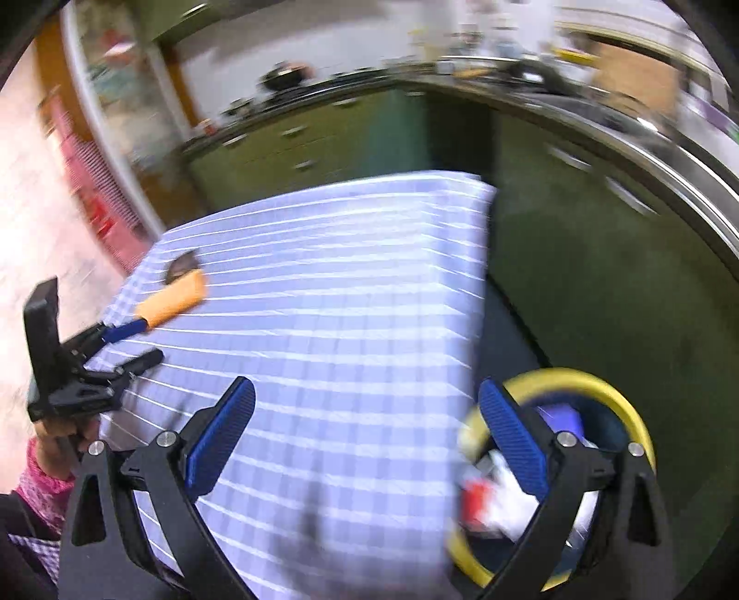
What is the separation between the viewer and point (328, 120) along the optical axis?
1.312m

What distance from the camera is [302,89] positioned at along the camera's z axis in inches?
52.14

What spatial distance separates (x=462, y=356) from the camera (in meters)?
0.244

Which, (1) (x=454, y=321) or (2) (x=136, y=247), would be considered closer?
(1) (x=454, y=321)

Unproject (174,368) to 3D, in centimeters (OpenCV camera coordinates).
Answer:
(-24.4, 8.4, 29.6)

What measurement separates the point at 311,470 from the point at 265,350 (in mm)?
138

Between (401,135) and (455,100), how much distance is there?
0.687 m

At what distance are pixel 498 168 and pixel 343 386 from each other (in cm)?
85.2

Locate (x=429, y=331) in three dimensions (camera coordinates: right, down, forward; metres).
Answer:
(0.059, 0.027, 0.260)

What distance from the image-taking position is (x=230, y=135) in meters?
1.234

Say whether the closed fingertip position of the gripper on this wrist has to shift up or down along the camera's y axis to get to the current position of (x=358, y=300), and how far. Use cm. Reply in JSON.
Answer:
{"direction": "up", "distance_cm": 3.8}

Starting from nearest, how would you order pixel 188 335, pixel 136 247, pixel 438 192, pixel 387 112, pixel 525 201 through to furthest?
pixel 188 335 → pixel 438 192 → pixel 525 201 → pixel 136 247 → pixel 387 112

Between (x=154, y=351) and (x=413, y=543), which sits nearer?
(x=413, y=543)

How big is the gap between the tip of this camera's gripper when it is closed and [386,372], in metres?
0.117

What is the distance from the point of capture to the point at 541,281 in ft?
2.479

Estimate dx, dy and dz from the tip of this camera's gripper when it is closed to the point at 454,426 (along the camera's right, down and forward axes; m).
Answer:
(0.069, 0.062, 0.073)

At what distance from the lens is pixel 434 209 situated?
383mm

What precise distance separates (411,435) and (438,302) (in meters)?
0.135

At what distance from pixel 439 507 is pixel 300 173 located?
5.484 ft

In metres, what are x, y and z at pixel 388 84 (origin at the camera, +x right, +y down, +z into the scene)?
(0.125, -1.190, 1.210)

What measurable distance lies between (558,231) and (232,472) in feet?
2.650

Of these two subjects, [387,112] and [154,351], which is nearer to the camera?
[154,351]

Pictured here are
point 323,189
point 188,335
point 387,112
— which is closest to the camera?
point 188,335

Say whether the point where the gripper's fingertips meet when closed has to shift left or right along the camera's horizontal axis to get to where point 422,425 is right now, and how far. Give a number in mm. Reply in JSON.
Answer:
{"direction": "right", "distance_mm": 43}

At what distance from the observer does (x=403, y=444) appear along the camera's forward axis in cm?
19.8

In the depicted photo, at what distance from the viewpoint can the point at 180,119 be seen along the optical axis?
3.969 ft

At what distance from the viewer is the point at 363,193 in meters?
0.425
